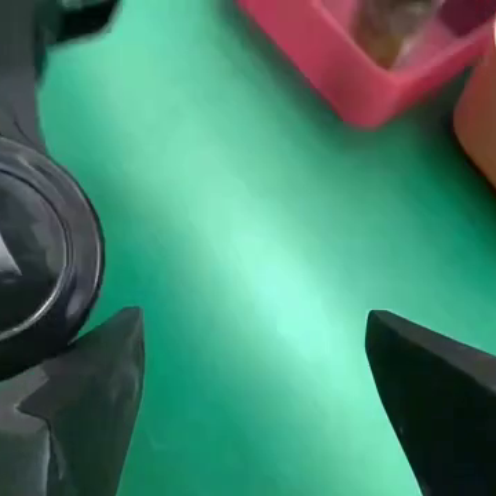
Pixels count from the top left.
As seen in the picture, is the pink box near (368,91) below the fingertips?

no

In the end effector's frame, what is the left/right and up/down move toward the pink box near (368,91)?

0.079 m to the right, 0.051 m up

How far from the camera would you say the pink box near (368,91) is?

0.266 m

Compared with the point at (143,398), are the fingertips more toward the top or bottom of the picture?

top

